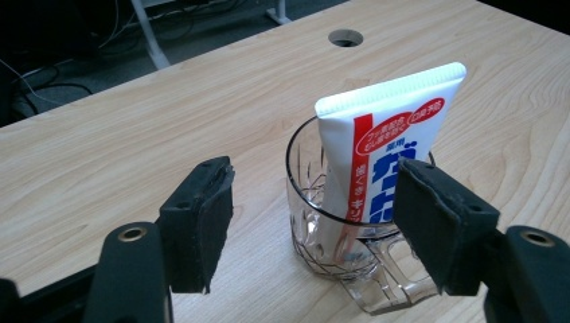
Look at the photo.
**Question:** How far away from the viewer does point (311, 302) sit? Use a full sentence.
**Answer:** Measured from the camera, point (311, 302) is 8.0 in away.

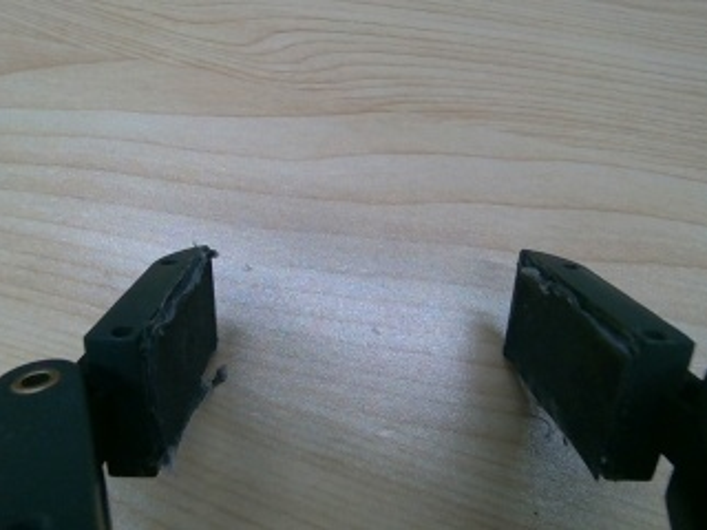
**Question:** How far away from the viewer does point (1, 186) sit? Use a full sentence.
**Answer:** Measured from the camera, point (1, 186) is 4.7 in away.

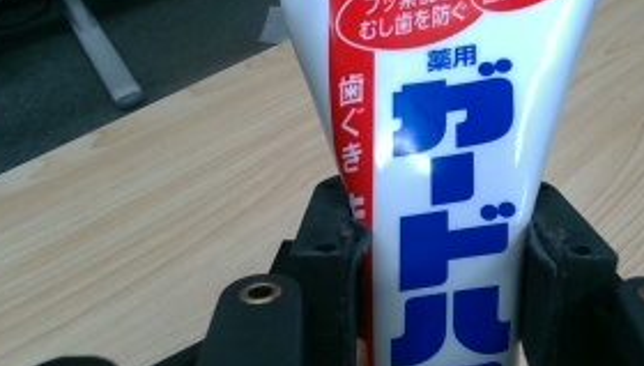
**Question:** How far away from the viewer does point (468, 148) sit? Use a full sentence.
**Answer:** Measured from the camera, point (468, 148) is 3.1 in away.

